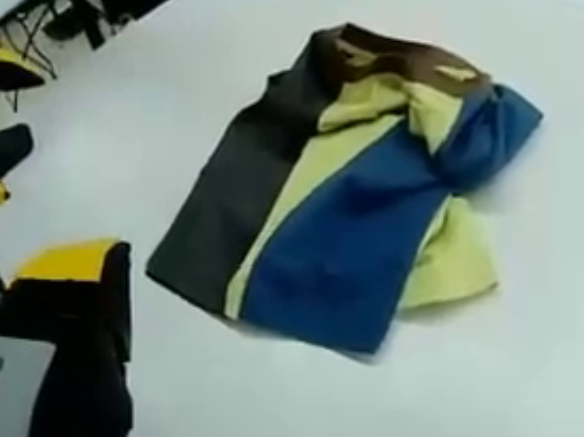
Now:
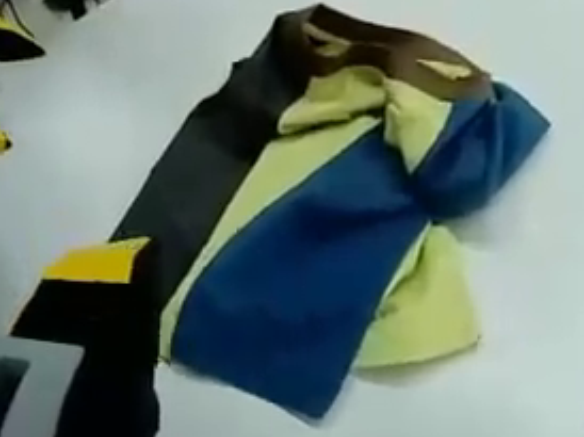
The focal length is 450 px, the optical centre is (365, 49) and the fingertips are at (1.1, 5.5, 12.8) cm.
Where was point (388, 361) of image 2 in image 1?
[426, 300]
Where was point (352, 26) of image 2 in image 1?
[374, 41]
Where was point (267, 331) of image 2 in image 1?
[321, 289]
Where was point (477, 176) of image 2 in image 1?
[485, 156]
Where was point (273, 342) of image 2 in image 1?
[327, 298]
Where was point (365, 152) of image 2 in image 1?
[394, 142]
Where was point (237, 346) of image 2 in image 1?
[296, 304]
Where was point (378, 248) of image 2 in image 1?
[409, 216]
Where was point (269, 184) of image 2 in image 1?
[314, 171]
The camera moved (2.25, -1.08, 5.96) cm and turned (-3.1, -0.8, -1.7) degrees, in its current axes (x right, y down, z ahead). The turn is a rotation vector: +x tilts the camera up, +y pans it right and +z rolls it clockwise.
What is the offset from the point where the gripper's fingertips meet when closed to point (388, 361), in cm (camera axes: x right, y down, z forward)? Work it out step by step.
In image 1: (426, 300)
Lens distortion: too large to triangulate
Depth ~ 16.9 cm
Right of the camera ~ 1.1 cm
Down from the camera ~ 14.2 cm
From the fingertips = (right, down, depth) - fingertips = (1.1, 14.2, 16.9) - (1.1, 5.5, 12.8) = (0.0, 8.7, 4.1) cm
Between the fingers? no
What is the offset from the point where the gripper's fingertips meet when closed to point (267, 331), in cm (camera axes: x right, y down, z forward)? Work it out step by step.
In image 1: (321, 289)
Lens distortion: too large to triangulate
Depth ~ 18.1 cm
Right of the camera ~ -4.7 cm
Down from the camera ~ 13.5 cm
From the fingertips = (right, down, depth) - fingertips = (-4.7, 13.5, 18.1) - (1.1, 5.5, 12.8) = (-5.8, 8.0, 5.3) cm
Between the fingers? no
